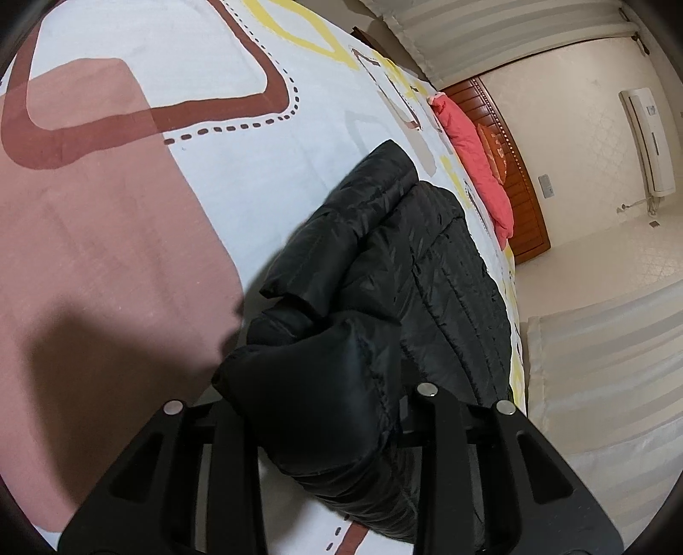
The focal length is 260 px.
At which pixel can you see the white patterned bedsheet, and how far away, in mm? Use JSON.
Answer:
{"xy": [128, 205], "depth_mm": 78}

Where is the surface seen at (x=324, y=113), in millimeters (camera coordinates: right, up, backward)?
(-15, 152, -210)

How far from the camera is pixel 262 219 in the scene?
0.432ft

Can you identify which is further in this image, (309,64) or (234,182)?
(309,64)

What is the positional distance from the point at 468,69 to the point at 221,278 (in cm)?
182.3

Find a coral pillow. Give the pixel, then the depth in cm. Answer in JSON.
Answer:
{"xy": [478, 167], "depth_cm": 111.4}

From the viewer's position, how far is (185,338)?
8.8 cm

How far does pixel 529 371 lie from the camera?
0.93m

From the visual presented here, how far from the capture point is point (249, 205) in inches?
5.00

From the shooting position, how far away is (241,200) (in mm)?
124

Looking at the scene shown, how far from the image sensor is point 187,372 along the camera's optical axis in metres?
0.08

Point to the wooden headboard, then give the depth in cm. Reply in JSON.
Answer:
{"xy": [512, 171], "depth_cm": 140.6}

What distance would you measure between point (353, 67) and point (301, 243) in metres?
0.40

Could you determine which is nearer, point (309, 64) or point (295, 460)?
point (295, 460)

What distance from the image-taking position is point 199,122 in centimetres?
11.0

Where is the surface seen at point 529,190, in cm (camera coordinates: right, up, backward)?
(131.8, 61.0, -142.1)

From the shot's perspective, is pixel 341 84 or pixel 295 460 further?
pixel 341 84

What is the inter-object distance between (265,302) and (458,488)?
0.354 ft

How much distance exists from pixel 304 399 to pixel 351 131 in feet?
0.83

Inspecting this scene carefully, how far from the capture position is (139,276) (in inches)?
3.08

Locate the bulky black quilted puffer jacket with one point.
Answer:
[384, 273]
